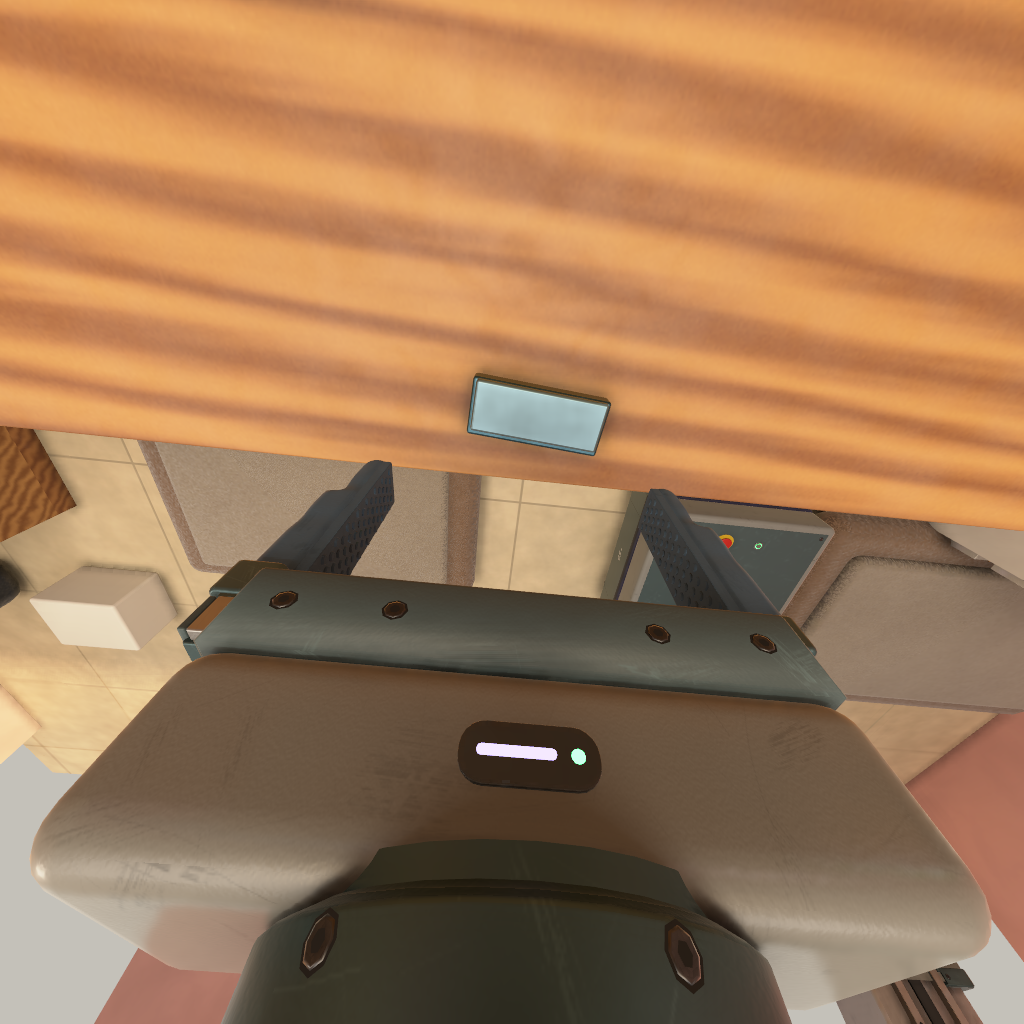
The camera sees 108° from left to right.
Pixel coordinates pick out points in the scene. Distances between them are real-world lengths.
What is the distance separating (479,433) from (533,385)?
0.154 ft

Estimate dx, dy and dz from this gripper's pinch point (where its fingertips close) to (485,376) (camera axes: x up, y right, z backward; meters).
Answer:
(0.078, -0.020, -0.071)

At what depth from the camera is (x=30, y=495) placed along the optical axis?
43.23 inches

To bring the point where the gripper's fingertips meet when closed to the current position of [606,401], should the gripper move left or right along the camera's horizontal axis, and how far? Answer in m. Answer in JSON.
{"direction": "right", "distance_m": 0.057}

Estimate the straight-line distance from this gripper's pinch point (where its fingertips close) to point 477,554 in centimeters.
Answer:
114.6

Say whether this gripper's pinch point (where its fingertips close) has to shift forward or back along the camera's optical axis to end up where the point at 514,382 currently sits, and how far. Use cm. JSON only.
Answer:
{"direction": "forward", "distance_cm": 7.1}

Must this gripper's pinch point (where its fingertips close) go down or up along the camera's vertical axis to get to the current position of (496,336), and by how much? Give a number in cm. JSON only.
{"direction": "up", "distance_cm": 10.2}

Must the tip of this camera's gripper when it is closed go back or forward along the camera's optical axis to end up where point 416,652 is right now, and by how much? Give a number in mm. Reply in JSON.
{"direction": "back", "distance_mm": 101}

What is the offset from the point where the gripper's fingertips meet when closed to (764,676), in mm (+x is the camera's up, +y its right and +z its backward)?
(-36, 41, 98)

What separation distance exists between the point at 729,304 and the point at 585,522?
1015mm

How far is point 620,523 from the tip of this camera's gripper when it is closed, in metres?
1.110

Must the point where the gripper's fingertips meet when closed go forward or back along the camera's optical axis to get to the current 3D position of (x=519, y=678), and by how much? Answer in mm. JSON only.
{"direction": "back", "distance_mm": 101}

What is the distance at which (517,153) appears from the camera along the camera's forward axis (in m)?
0.188

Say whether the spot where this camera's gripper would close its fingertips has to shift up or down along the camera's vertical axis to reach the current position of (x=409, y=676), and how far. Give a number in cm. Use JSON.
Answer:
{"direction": "down", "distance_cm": 3.3}

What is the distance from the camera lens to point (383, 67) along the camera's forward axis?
0.571 feet

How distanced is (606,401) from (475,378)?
3.33 inches

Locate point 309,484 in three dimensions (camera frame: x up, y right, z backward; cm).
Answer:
(7.6, -55.7, -101.9)

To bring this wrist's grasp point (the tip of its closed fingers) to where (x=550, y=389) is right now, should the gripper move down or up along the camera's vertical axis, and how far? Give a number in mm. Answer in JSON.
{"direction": "up", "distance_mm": 71}

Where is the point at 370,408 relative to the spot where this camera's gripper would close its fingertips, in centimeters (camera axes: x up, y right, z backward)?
(6.4, -10.1, -9.2)

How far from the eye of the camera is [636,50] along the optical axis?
0.557 ft
